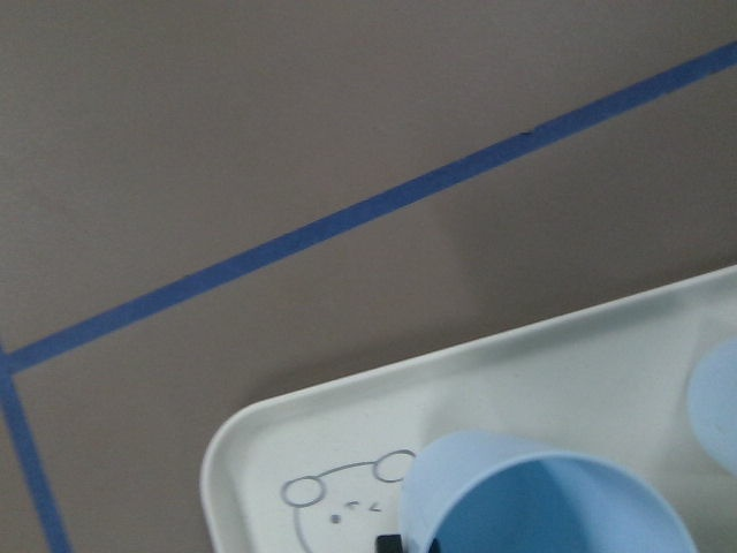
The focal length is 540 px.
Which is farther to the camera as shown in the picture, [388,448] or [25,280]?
[25,280]

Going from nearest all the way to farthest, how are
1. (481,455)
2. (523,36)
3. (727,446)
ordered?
(481,455)
(727,446)
(523,36)

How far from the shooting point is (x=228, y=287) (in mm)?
242

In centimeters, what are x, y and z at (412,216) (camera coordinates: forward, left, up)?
(24.0, -2.0, 2.8)

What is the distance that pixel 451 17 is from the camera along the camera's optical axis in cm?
24.9

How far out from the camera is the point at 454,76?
0.805 ft

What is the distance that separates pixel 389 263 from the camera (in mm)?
238

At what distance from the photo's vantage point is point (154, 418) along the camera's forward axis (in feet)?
0.78

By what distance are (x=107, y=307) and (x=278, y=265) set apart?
0.08 meters

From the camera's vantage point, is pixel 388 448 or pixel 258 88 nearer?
pixel 388 448

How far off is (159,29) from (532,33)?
17.7cm

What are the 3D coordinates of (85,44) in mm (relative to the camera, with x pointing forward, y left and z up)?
(259, 138, 114)

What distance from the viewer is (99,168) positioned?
0.828ft

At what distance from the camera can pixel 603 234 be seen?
233mm

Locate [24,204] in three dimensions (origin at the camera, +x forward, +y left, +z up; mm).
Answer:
(253, 163, 36)

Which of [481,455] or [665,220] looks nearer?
[481,455]

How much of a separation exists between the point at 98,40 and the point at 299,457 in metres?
0.22

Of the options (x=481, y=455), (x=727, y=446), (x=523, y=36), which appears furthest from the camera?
(x=523, y=36)

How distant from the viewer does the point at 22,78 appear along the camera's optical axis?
10.23 inches

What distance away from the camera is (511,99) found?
24.2 centimetres

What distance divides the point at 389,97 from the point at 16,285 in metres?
0.19

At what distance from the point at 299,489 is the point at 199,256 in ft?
0.37

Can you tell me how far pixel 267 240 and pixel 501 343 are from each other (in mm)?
112
